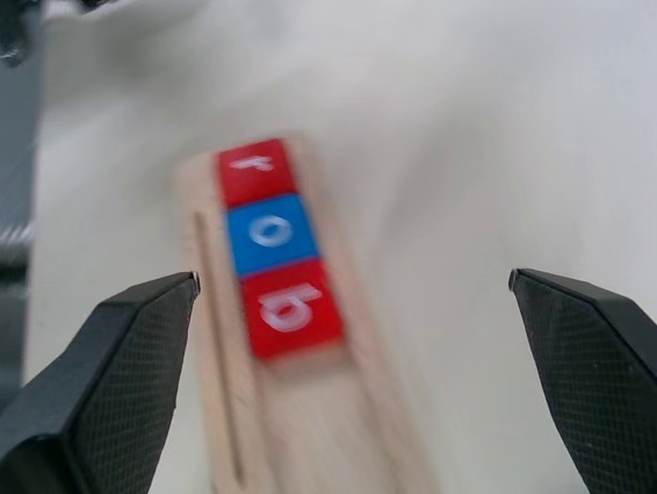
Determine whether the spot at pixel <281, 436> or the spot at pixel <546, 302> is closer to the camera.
the spot at pixel <546, 302>
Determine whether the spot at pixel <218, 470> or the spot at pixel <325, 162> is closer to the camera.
the spot at pixel <218, 470>
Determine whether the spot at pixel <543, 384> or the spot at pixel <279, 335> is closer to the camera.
the spot at pixel <543, 384>
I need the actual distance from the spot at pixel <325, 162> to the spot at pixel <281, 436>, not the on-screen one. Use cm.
about 12.2 cm
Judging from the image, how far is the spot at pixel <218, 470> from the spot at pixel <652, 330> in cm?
about 13.3 cm
